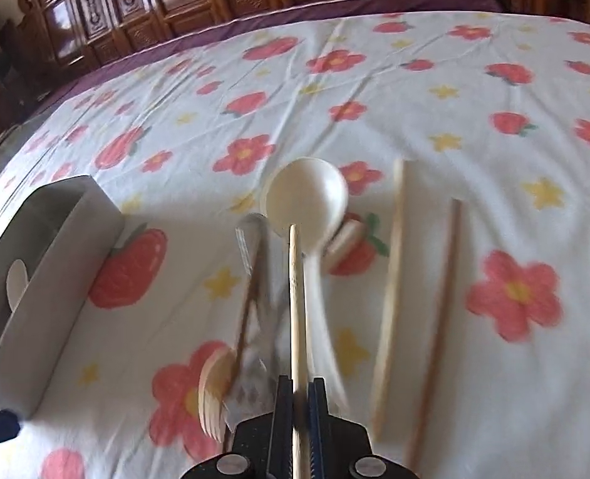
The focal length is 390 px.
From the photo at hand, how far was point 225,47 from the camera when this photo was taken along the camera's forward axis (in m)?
0.576

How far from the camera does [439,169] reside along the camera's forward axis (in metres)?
0.255

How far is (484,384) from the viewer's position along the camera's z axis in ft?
0.510

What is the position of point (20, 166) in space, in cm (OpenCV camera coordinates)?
(-52.8, -16.3, 60.3)

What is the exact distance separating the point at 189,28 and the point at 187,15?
0.052 metres

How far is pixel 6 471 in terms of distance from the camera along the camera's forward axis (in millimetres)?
191

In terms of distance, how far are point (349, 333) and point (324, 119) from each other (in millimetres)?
209

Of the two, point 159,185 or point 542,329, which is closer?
point 542,329

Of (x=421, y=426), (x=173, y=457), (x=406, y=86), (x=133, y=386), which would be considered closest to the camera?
(x=421, y=426)

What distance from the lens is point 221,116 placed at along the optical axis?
0.401m

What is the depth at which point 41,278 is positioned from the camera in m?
0.236

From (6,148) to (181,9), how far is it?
2.632 ft

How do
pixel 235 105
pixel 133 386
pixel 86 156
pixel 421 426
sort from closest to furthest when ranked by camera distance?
pixel 421 426
pixel 133 386
pixel 235 105
pixel 86 156

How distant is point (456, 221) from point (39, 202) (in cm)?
37.9

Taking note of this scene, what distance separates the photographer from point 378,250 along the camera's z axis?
0.736 ft

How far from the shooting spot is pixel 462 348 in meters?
0.171

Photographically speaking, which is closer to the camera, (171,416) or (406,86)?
(171,416)

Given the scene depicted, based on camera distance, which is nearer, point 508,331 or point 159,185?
point 508,331

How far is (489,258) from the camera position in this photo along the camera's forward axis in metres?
0.198

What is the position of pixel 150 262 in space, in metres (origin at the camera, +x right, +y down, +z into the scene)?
(-0.110, 0.015, 0.280)

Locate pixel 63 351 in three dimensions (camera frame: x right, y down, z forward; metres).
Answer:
(-0.178, 0.080, 0.248)

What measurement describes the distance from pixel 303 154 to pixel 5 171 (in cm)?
69.4

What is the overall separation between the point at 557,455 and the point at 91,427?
0.261m
